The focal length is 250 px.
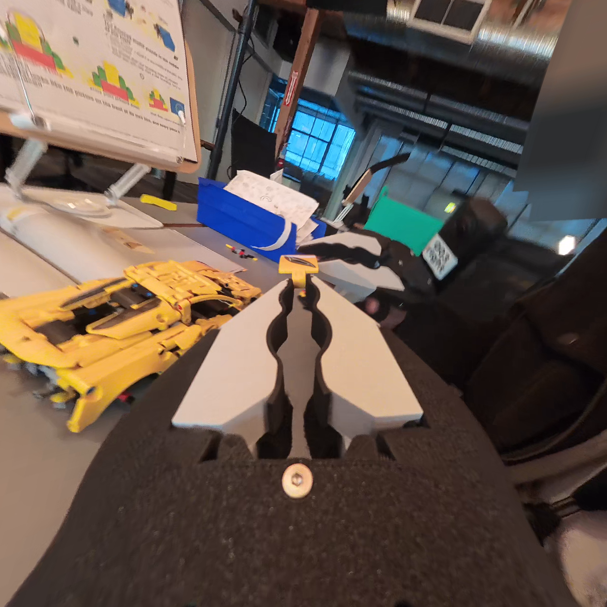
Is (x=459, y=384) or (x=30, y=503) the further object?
(x=459, y=384)

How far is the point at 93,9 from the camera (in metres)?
0.334

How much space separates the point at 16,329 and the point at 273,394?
0.617 ft

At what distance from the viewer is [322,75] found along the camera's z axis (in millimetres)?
4915

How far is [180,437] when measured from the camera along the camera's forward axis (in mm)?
61

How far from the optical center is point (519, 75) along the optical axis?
104.21 inches

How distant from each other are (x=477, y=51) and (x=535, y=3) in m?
0.661

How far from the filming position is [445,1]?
246.6 cm

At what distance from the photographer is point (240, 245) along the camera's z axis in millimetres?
610

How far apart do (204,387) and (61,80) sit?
0.467 metres

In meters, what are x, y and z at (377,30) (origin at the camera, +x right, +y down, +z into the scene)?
(0.844, -3.117, 2.911)

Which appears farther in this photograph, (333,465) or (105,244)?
(105,244)

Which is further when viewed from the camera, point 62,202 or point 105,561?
point 62,202

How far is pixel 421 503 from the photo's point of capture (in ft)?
0.153

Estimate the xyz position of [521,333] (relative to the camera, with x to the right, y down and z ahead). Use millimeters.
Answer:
(263, 36, 307)

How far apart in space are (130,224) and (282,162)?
4.681 metres

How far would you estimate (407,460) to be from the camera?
56 mm
